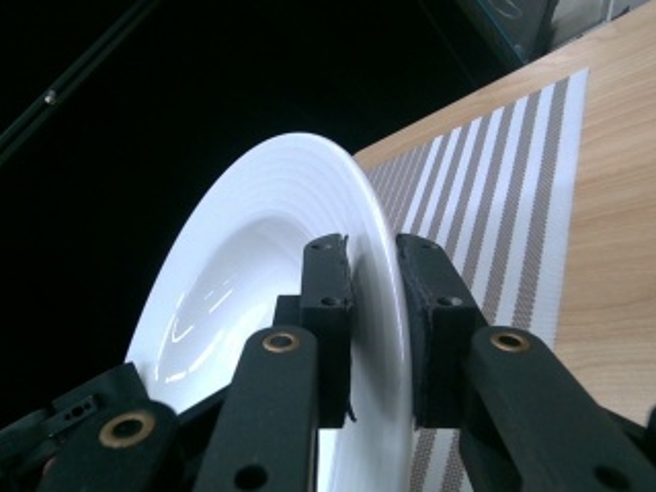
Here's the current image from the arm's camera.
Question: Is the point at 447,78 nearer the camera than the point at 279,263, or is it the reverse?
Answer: The point at 279,263

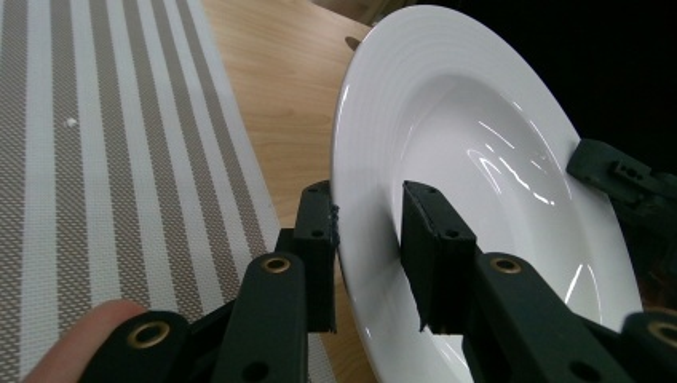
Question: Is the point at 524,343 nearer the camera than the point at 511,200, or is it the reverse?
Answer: The point at 524,343

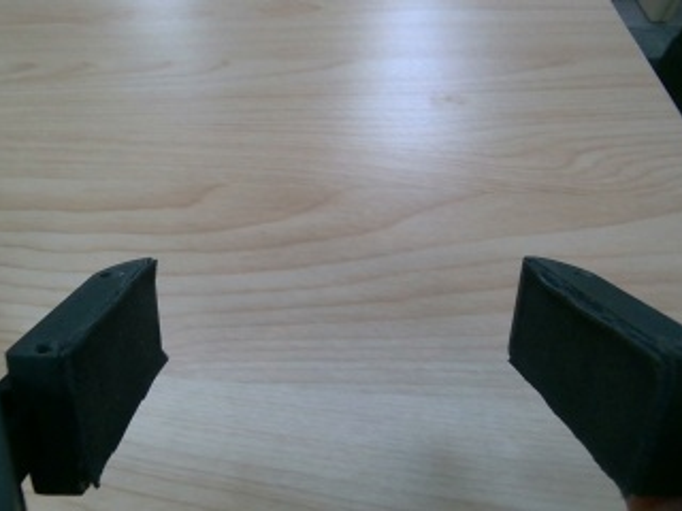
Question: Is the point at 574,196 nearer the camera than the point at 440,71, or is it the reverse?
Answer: The point at 574,196

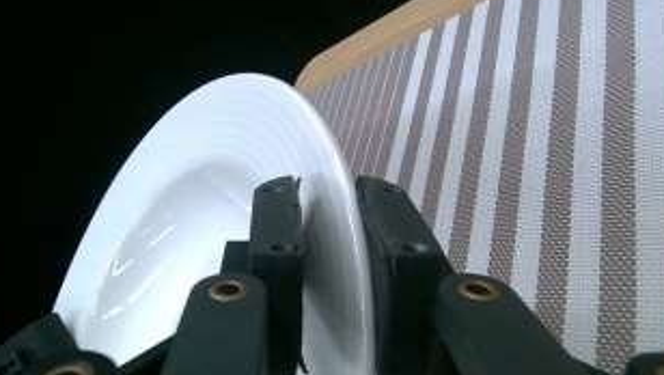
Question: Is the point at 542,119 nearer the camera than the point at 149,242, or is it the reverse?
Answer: The point at 149,242

